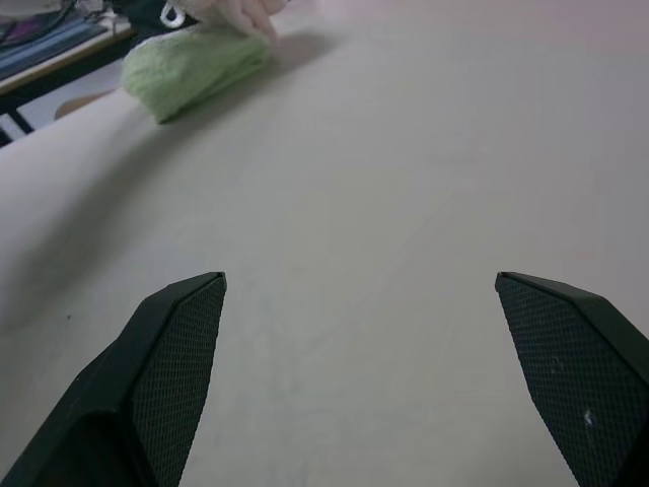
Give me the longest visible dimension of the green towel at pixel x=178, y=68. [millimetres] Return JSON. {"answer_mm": 133}
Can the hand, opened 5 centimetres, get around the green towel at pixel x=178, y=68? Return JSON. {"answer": false}
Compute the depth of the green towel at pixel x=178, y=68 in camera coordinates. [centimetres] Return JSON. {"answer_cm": 41.9}
